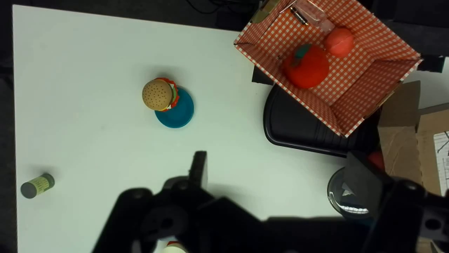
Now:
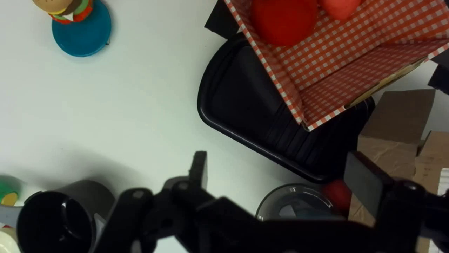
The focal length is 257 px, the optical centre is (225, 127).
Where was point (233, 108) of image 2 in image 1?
[288, 127]
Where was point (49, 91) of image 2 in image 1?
[166, 153]
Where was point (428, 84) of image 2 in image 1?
[417, 69]
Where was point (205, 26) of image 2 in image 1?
[252, 81]
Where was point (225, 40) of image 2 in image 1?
[271, 86]
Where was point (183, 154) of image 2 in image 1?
[264, 166]
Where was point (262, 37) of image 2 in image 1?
[298, 87]
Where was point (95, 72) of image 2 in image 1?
[191, 133]
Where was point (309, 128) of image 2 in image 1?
[346, 136]
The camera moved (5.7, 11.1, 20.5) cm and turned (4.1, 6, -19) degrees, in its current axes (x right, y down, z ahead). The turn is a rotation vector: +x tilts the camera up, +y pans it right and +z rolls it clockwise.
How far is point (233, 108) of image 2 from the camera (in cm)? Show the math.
In image 1: (288, 127)
Lens distortion: small
With the camera's turn undone = (288, 127) rotated by (-4.1, -6, 19) degrees = (254, 161)
Shift in y = 161 - 108 = 53 px
Pixels from centre = 161 - 127 = 34 px
Depth = (focal length * move down - pixels from centre * move ahead) / shift = (257 * 11.1 - 34 * 20.5) / 53 = (2852.7 - 697) / 53 = 2155.7 / 53 = 40.7 cm
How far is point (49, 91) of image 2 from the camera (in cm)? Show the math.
In image 1: (166, 153)
Lens distortion: small
With the camera's turn undone = (166, 153) rotated by (-4.1, -6, 19) degrees = (128, 146)
Shift in x = 128 - 49 = 79 px
Pixels from centre = 128 - 225 = -97 px
Depth = (focal length * move right - pixels from centre * move ahead) / shift = (257 * 5.7 - (-97) * 20.5) / 79 = (1464.9 - (-1988.5)) / 79 = 3453.4 / 79 = 43.7 cm
